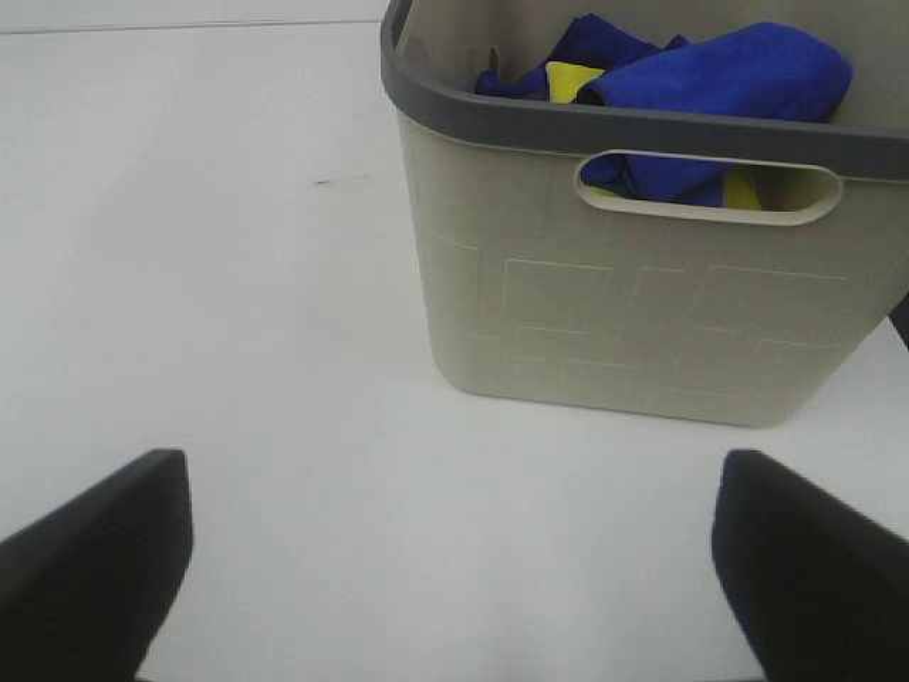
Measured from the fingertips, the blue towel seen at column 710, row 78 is 0.365 m away.
